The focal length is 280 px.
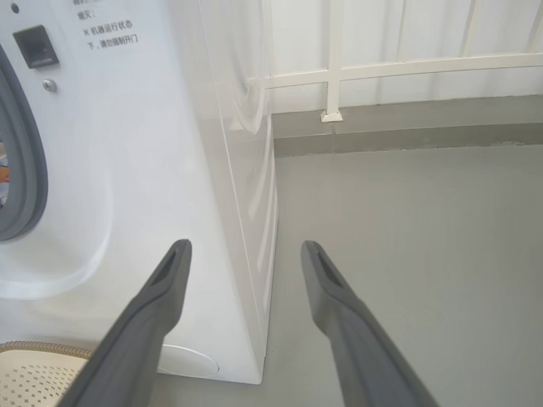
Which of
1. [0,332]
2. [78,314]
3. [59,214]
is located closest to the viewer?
[59,214]

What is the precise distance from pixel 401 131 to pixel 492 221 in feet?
1.281

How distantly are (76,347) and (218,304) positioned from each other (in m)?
0.236

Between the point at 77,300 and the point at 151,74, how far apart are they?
0.276 meters

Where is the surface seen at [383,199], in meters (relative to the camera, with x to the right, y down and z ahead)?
(0.293, -0.009, 0.777)

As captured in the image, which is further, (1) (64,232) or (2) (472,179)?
(2) (472,179)

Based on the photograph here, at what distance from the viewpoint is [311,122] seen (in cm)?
105.8

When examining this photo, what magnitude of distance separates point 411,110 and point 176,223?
1075mm

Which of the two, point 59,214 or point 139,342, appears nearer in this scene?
point 139,342

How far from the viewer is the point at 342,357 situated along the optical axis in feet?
0.222

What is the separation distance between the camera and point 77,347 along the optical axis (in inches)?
12.70

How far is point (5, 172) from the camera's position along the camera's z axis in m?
0.249

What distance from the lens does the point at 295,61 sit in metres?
1.011

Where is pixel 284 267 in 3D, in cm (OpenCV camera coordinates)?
(2.7, 13.9, 59.9)

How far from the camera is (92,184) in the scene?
0.681ft

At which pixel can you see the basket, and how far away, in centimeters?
(17, 376), 34.2 centimeters

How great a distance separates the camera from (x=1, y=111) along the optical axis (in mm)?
174

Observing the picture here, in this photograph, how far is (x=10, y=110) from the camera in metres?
0.174
